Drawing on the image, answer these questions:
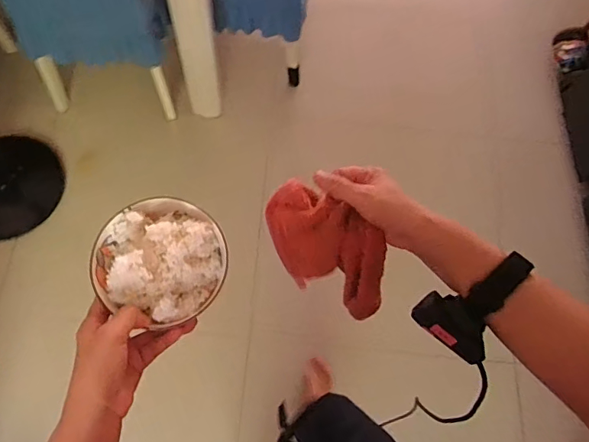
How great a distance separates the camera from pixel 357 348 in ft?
4.191

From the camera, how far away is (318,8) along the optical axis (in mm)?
2218

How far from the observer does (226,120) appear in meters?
1.799

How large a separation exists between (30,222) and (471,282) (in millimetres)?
1603

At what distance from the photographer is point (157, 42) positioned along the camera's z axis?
142.4 cm

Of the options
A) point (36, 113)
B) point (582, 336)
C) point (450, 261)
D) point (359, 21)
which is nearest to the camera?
point (582, 336)

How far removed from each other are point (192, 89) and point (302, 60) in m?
1.041

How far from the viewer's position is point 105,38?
1.401 metres

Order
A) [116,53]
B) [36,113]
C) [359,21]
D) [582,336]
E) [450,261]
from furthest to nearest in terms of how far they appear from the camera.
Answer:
[359,21] > [36,113] > [116,53] > [450,261] > [582,336]

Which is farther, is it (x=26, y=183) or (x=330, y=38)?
(x=330, y=38)

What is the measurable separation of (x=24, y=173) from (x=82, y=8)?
58.5 cm

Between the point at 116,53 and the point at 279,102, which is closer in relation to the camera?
the point at 116,53

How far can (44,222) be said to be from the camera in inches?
59.07

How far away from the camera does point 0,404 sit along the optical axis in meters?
1.237

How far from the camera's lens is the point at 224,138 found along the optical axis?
1.832 meters

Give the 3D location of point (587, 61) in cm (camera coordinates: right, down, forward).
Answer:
(117.2, -64.0, 193.8)

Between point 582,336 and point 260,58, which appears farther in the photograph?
point 260,58

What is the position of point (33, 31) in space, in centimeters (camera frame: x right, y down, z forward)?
(-79.6, -57.7, 134.1)

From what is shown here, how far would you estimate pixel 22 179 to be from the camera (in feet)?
4.962

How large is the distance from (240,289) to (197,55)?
96.2 centimetres

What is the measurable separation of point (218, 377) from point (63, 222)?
755mm

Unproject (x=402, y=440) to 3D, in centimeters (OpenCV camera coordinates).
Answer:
(34.2, 69.7, 148.4)

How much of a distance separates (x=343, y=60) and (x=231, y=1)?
90.8 cm
